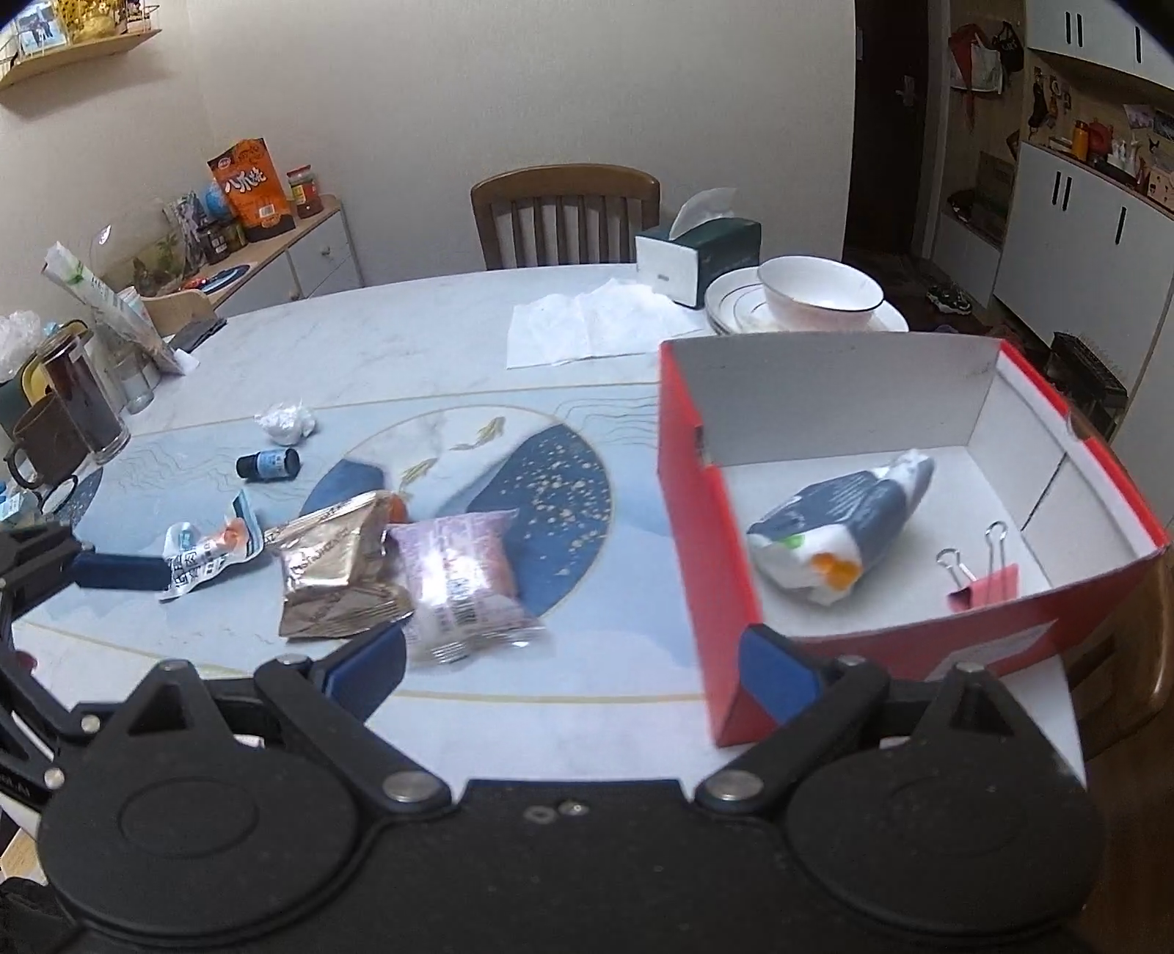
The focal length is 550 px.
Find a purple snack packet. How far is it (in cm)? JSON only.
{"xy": [463, 580], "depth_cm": 29.5}
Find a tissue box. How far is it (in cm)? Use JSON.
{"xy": [696, 257], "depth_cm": 53.1}
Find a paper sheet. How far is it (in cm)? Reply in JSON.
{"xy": [587, 322], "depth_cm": 56.6}
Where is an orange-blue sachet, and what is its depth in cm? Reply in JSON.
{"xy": [205, 551], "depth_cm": 36.4}
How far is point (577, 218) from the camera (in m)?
1.217
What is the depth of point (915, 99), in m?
1.885
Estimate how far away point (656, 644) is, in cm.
30.2
